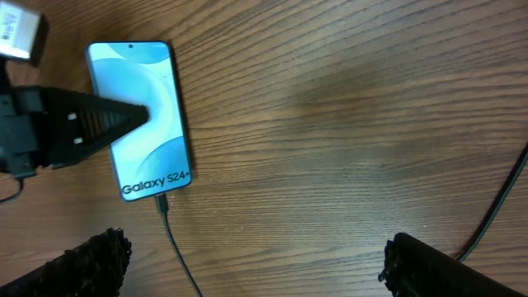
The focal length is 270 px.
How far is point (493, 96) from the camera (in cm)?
21.2
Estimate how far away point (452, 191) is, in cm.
24.2
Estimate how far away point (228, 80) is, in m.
0.28
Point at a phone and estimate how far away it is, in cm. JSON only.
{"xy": [130, 68], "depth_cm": 27.4}
